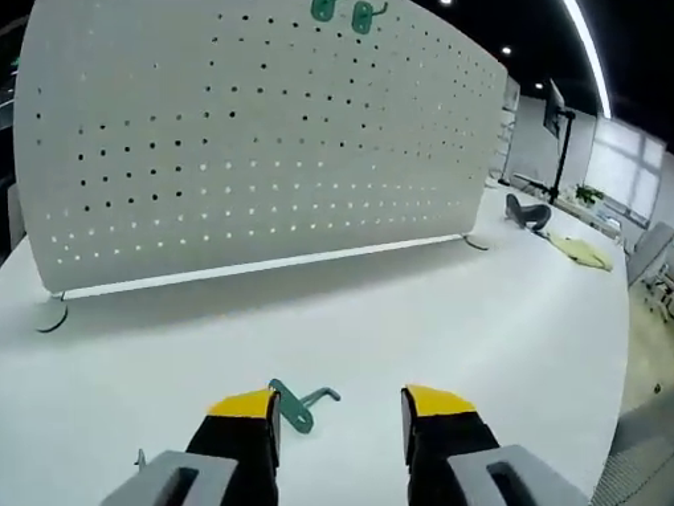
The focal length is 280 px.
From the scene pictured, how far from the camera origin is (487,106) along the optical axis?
1.313ft

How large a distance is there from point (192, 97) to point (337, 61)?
154mm

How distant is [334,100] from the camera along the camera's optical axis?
27.4 cm

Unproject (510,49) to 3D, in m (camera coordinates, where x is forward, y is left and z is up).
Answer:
(2.887, -2.737, 3.234)

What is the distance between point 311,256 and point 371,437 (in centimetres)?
25.3

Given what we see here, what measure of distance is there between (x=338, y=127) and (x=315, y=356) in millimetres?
239

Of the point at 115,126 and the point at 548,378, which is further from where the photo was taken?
the point at 548,378

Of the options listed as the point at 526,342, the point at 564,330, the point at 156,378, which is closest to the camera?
the point at 156,378

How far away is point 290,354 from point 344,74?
0.288 m

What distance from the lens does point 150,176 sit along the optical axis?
0.706 feet

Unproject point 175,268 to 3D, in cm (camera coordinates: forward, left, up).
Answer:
(27.0, 17.7, -1.6)

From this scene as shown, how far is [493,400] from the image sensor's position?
19.1cm

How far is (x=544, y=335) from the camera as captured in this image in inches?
10.82

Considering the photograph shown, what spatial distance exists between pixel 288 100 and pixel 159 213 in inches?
6.77

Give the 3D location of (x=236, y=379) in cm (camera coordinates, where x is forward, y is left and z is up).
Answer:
(18.7, 7.6, -9.5)

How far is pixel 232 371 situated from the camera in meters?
0.193

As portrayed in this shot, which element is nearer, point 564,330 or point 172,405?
point 172,405

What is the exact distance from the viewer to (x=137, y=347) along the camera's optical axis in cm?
18.6

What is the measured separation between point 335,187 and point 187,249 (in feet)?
0.609

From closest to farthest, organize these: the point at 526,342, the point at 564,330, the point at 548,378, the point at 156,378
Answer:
the point at 156,378, the point at 548,378, the point at 526,342, the point at 564,330

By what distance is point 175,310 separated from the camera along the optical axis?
239mm

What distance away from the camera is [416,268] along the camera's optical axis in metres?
0.390

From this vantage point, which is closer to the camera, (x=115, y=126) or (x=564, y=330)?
(x=115, y=126)
